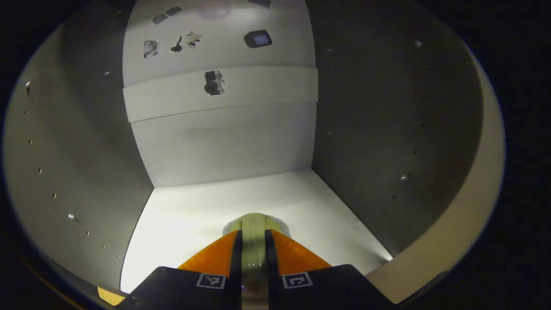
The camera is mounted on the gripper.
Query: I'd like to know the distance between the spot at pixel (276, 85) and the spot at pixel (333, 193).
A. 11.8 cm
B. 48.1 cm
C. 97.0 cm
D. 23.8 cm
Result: D
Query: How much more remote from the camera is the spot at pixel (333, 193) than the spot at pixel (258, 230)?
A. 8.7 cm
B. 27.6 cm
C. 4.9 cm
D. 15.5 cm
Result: D
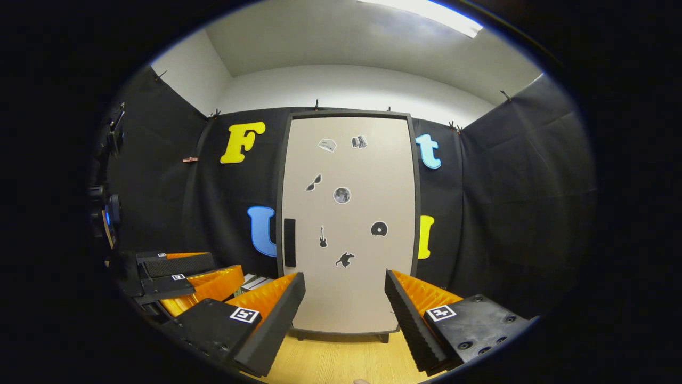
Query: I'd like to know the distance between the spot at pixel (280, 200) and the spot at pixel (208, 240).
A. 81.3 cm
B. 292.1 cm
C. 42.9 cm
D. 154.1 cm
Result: A
